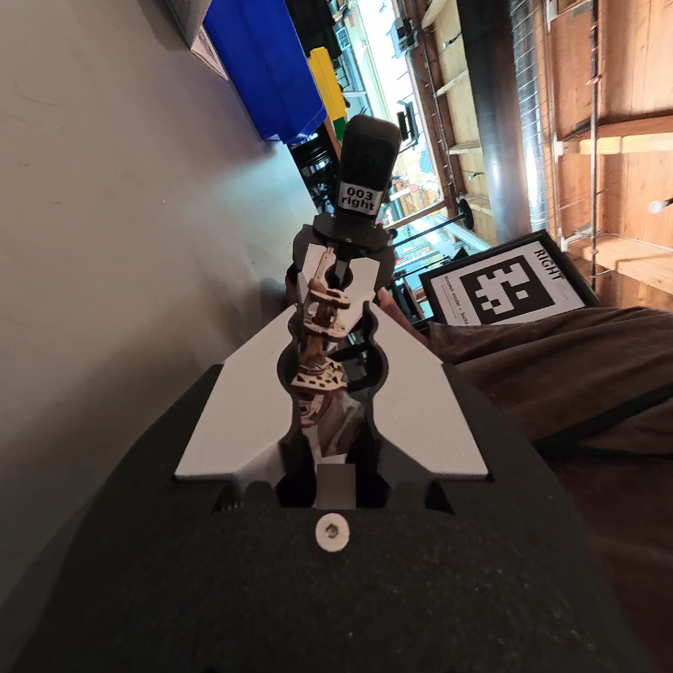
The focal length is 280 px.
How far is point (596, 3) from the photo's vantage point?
2.22m

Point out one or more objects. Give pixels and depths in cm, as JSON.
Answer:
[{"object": "framed marker sign", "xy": [507, 288], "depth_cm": 66.0}, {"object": "light wooden model", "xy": [321, 378], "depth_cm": 16.3}, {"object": "grey table", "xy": [109, 255], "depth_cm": 11.8}]

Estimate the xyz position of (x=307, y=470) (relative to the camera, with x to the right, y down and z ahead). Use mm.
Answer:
(-21, 95, 200)

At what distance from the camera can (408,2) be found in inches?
194.54

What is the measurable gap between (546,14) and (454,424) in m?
4.61

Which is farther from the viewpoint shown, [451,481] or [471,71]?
[471,71]

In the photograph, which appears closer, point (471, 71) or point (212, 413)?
point (212, 413)

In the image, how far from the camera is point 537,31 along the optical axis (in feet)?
8.65

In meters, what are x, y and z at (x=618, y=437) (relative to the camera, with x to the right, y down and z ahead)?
(0.277, 0.099, 0.278)

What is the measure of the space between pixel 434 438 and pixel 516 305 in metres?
0.69

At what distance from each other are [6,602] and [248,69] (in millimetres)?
529

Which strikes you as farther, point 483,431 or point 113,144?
point 113,144

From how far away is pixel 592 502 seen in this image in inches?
9.66

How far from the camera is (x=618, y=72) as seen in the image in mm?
2750

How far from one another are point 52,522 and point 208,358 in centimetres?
8.5

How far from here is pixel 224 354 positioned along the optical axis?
165mm

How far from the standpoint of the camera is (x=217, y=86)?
32.7 centimetres

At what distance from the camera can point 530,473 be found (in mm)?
63
